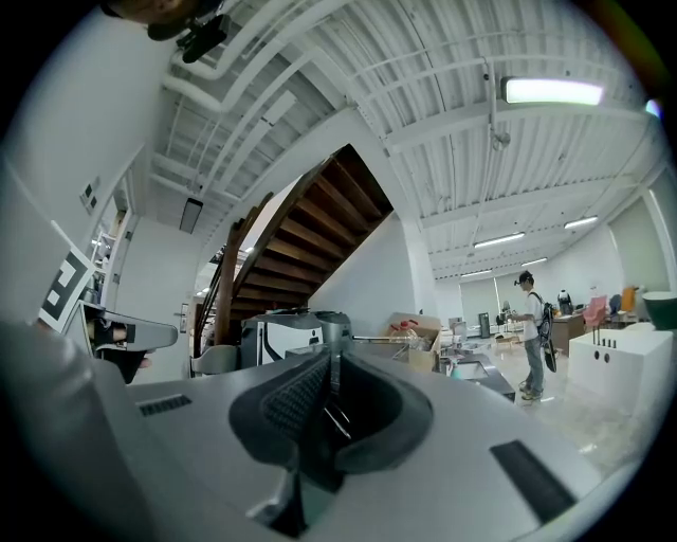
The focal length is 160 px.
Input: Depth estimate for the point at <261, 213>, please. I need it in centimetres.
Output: 175.7
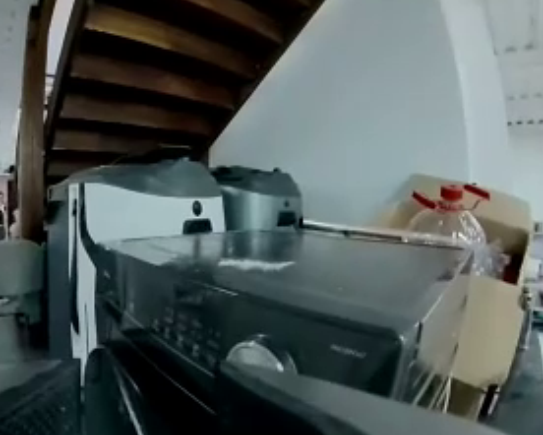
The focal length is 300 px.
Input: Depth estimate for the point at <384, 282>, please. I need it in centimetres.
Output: 33.8
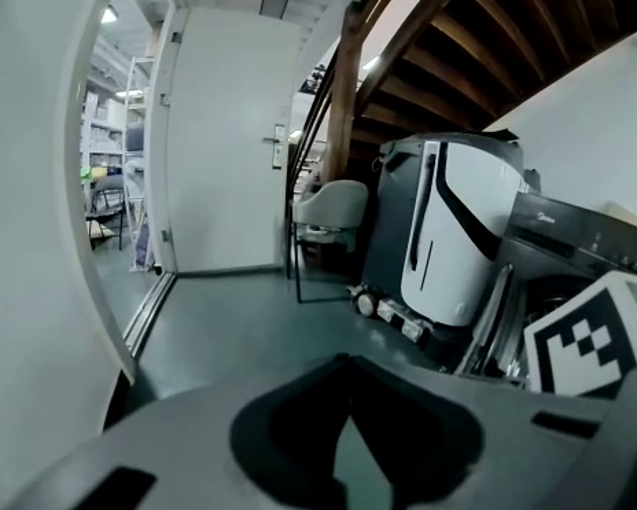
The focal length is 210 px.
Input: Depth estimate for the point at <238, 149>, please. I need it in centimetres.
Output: 134.8
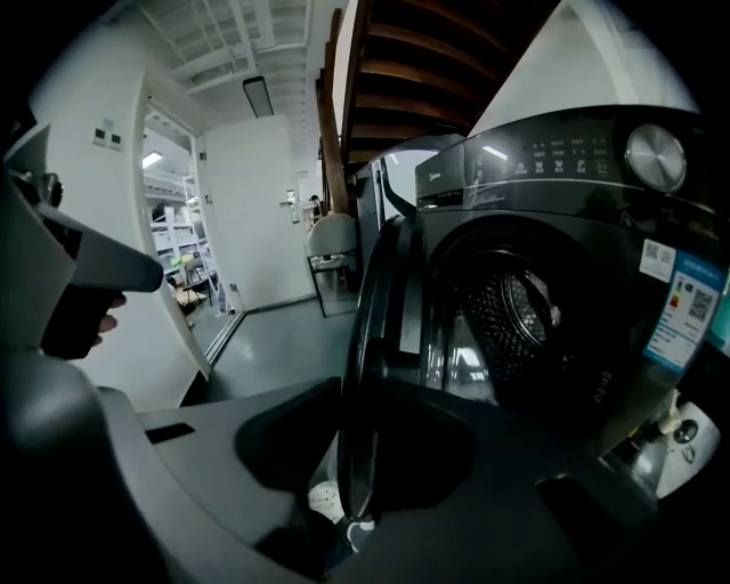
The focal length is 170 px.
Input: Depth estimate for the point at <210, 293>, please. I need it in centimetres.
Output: 221.1
